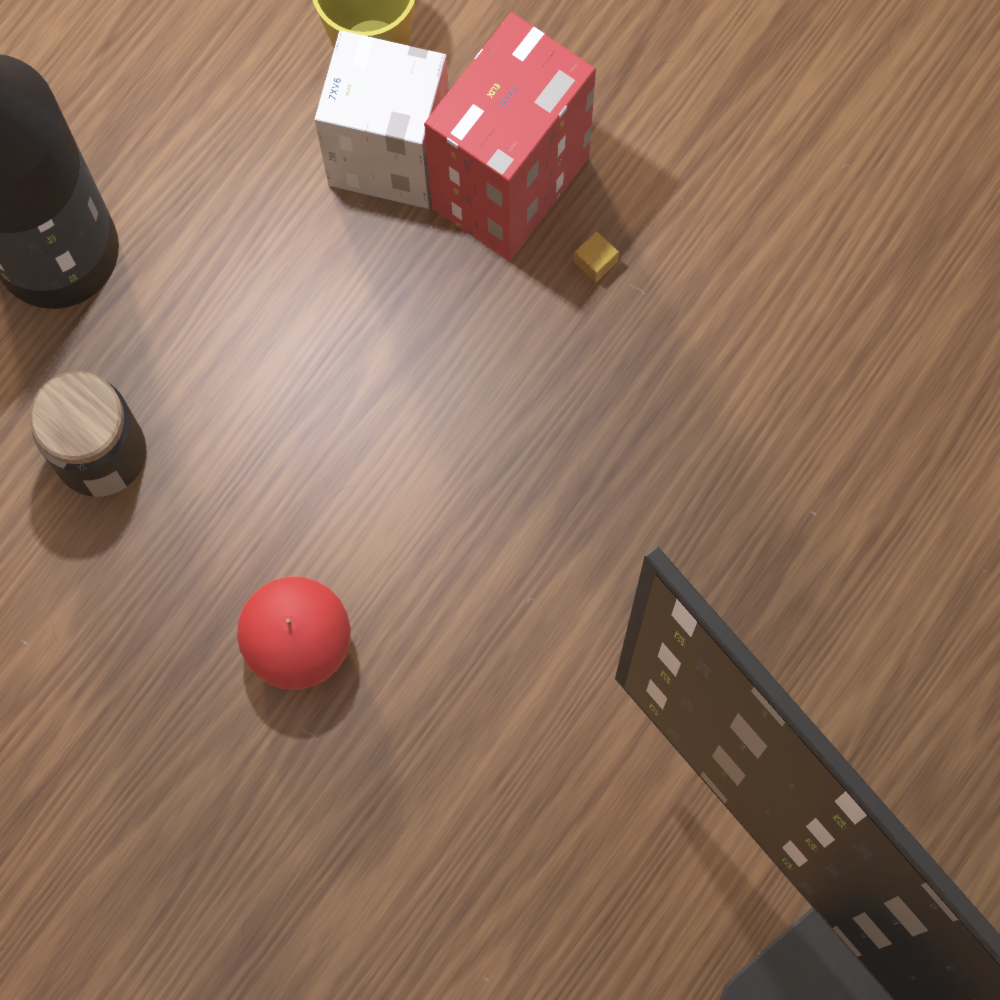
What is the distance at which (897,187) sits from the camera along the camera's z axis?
5.598 feet

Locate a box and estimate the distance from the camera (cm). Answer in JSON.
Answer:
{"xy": [379, 117], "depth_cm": 159.1}

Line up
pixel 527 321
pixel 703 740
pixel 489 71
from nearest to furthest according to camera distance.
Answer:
pixel 703 740 < pixel 489 71 < pixel 527 321

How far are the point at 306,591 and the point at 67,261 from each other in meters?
0.272

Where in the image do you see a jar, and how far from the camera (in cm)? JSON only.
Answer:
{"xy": [87, 433], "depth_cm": 156.7}

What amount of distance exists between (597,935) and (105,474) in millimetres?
441

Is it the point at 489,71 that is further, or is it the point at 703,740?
the point at 489,71

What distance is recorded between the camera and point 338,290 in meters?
1.691

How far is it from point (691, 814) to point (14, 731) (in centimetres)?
45.2

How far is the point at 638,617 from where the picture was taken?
1297 mm

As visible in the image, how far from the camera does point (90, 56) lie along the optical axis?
173.3 cm

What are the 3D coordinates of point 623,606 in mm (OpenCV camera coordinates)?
(83, 72, 1638)

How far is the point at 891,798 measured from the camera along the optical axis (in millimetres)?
1607

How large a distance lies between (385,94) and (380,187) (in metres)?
0.104

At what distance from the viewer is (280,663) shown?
1570mm

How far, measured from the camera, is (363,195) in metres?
1.708

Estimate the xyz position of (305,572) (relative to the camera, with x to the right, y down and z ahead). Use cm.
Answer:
(-13.1, 4.9, 164.5)

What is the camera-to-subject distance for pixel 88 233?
1608 millimetres
